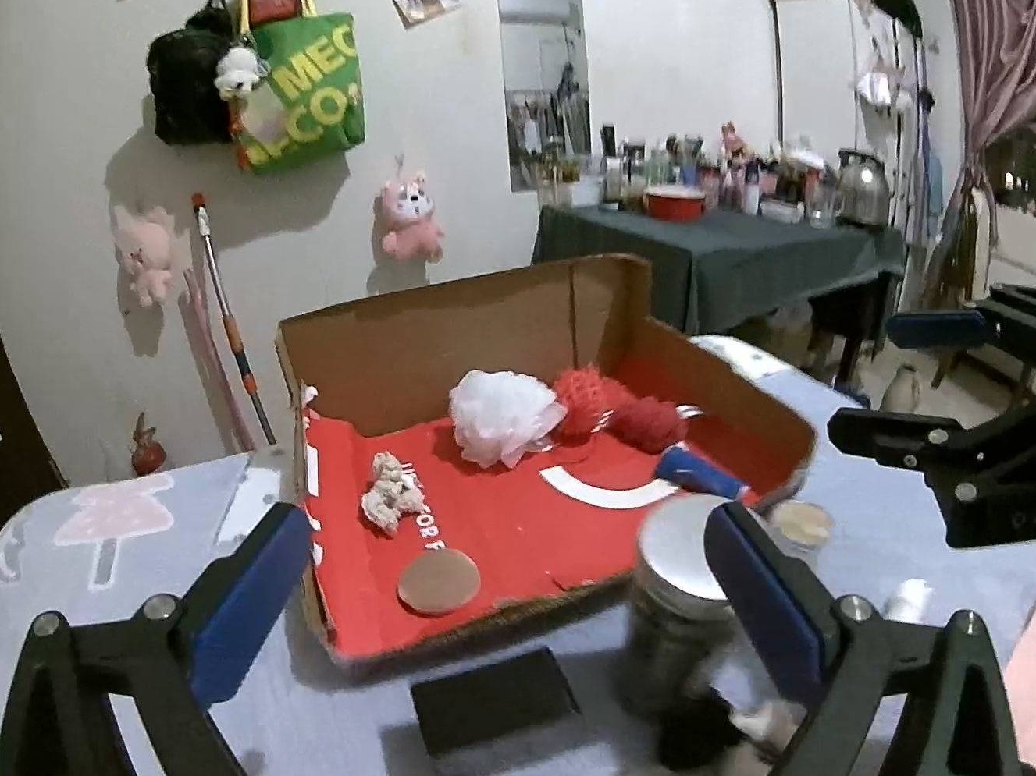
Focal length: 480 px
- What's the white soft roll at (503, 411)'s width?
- Approx. 8.5 cm.
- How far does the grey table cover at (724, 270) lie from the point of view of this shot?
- Approx. 94.1 cm.
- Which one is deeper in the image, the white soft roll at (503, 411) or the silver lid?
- The white soft roll.
